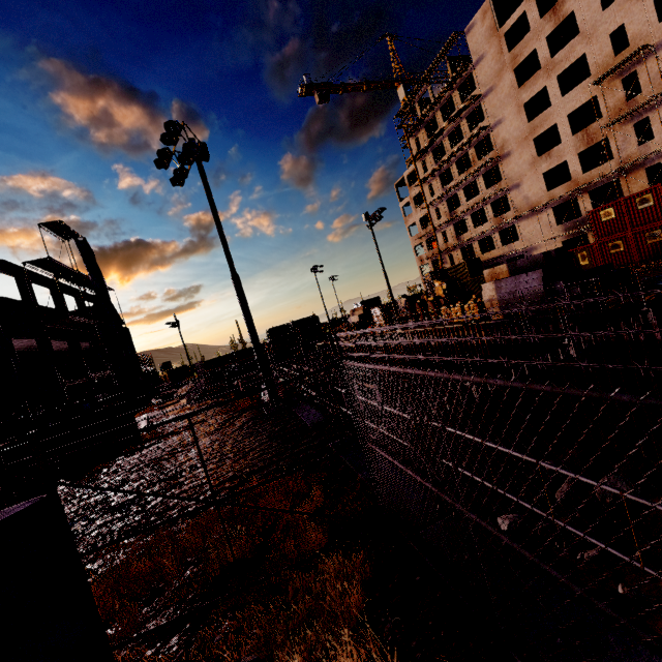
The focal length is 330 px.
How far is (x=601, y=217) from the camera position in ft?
86.9

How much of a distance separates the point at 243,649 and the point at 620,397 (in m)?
4.06

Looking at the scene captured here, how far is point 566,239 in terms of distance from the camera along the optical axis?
37.3 m

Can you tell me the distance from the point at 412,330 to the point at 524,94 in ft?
103

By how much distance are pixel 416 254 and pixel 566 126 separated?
32051 millimetres

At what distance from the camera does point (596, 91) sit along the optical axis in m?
30.9

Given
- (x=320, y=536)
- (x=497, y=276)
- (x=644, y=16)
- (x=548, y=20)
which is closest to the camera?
(x=320, y=536)

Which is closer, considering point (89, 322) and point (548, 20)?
point (89, 322)

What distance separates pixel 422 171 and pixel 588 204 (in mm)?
27925

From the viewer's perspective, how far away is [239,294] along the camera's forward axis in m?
13.4

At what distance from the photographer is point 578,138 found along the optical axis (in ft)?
109

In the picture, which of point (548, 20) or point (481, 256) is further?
point (481, 256)

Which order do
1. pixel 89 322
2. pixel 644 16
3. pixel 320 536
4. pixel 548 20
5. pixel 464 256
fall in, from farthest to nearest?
pixel 464 256 → pixel 548 20 → pixel 644 16 → pixel 89 322 → pixel 320 536

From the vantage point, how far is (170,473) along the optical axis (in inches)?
379

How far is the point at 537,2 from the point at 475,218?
26.1m

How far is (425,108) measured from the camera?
53156 millimetres

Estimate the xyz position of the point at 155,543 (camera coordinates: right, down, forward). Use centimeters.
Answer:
(-286, 346, 539)

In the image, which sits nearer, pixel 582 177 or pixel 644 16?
pixel 644 16

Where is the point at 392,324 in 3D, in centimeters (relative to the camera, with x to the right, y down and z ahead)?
(633, -69, 3406)

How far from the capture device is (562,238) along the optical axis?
37719 millimetres

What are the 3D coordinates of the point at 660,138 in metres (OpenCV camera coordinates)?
(27.70, -16.22, 27.83)

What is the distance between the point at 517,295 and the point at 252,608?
18442mm

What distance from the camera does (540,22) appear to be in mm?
33438
